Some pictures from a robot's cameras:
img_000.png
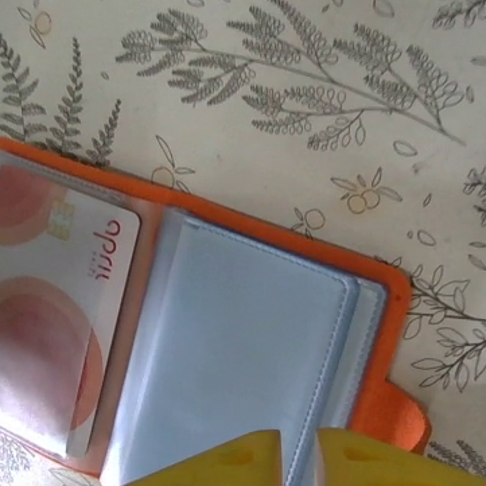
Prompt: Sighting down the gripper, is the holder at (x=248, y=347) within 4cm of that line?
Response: yes

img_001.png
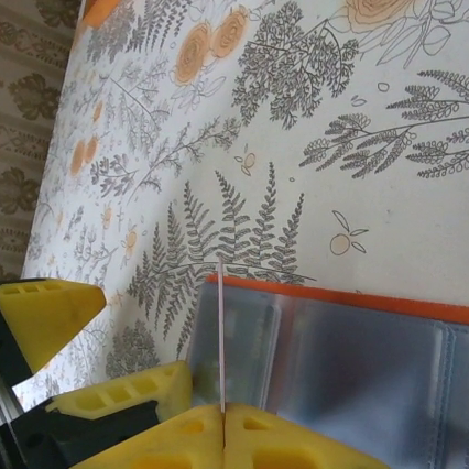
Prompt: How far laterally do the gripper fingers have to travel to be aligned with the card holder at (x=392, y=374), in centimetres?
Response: right 4.8cm

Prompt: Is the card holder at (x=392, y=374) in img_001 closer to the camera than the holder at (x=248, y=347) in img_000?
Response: yes

